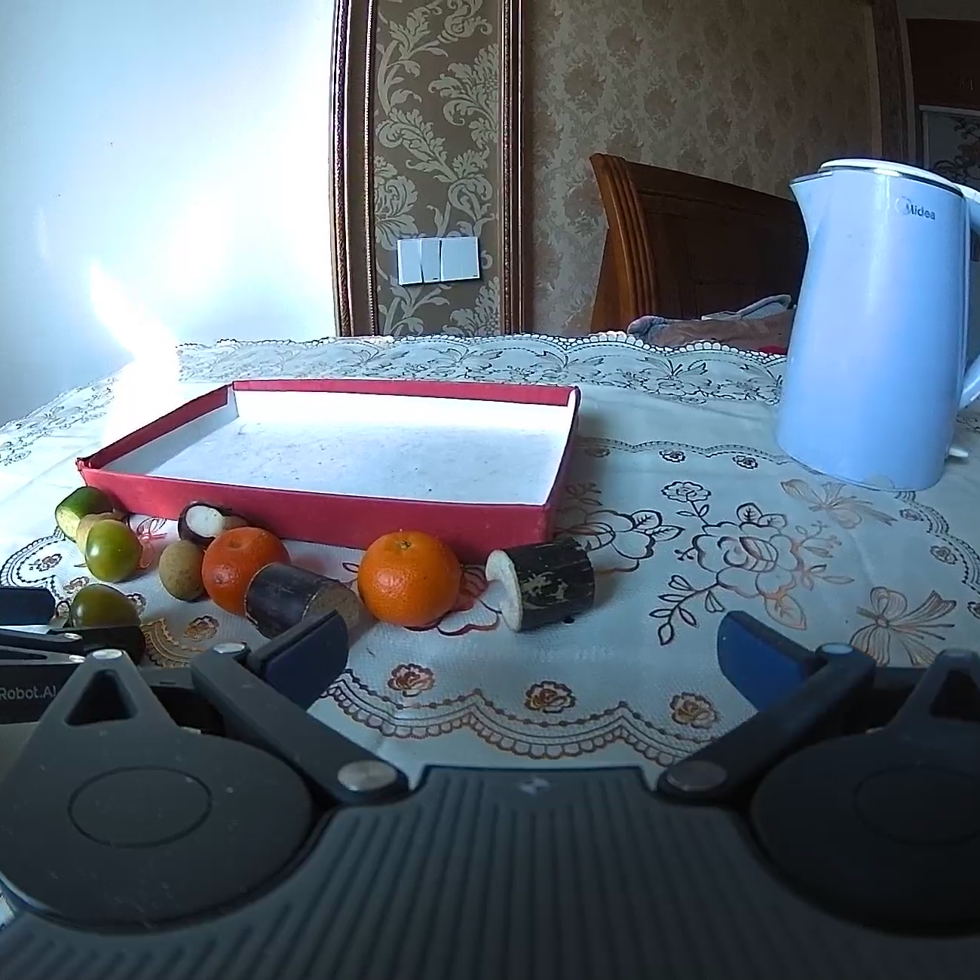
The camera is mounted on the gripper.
> Claim one: the white jug sits left of the orange @ column 408, row 580. Claim two: the white jug sits right of the orange @ column 408, row 580. Which claim is false, the first claim or the second claim?
The first claim.
> Working right-to-left across the frame, which of the orange @ column 408, row 580 and the white jug gets handled last, the white jug or the orange @ column 408, row 580?
The orange.
> With focus locked on the white jug, does the orange @ column 408, row 580 sit in front of the focus or behind the focus?
In front of the focus.
> In a camera coordinate system whose z axis points into the scene, would the white jug sit at a higher z than the orange @ column 408, row 580?
Yes.
